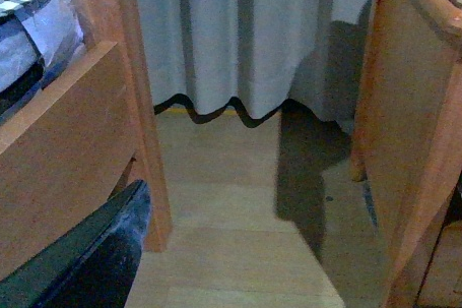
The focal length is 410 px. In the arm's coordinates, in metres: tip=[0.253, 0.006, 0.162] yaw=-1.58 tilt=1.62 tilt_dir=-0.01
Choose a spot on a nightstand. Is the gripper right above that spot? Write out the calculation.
Nightstand: at (426, 118)
Where the gripper would land: below the image
Error right in the image ≈ 0.145 m
Error up in the image ≈ 0.265 m
Image right, in the arm's axes = (cos(yaw), sin(yaw)) = (cos(-1.58), sin(-1.58)) = (-0.009, -1.000)
Image up, in the arm's axes = (-sin(yaw), cos(yaw)) = (1.000, -0.009)
Move = error right · image right + error up · image up = 0.145 · (-0.009, -1.000) + 0.265 · (1.000, -0.009) = (0.264, -0.147) m
New position = tip + move = (0.253, 0.006) + (0.264, -0.147) = (0.517, -0.141) m
Distance to move = √(0.264² + (-0.147)²) = 0.302 m
Lined up (within 0.02 m)? 0.302 ≥ 0.02, so no
